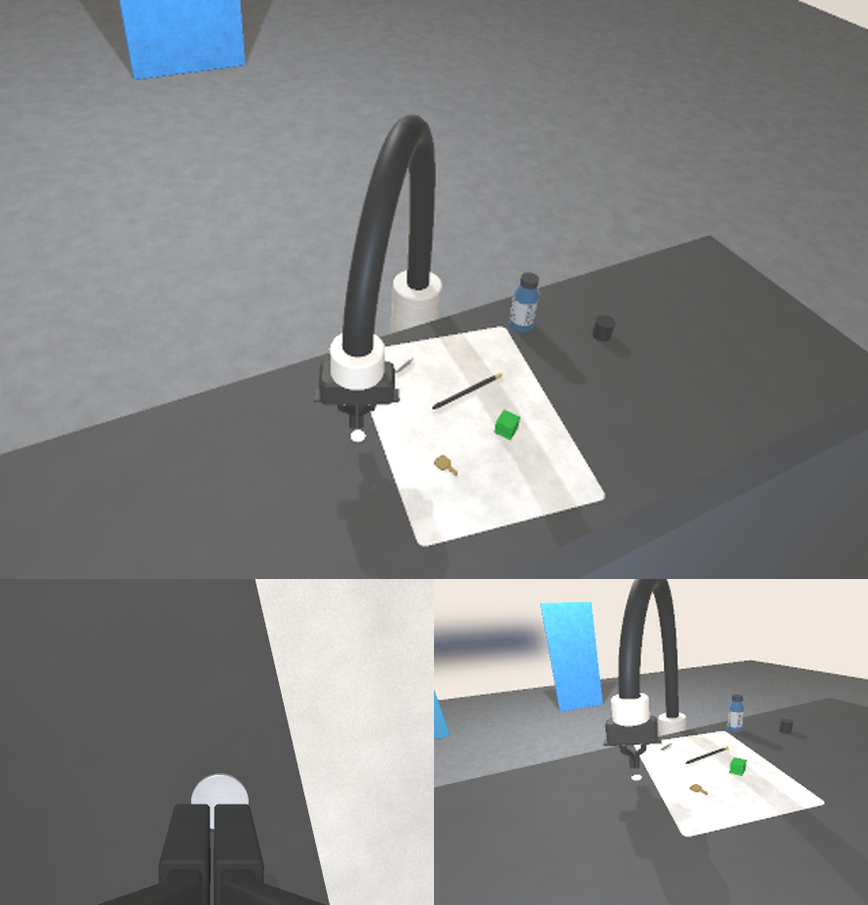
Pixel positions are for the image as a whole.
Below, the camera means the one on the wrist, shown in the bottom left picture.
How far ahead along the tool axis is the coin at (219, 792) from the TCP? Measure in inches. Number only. 1.1
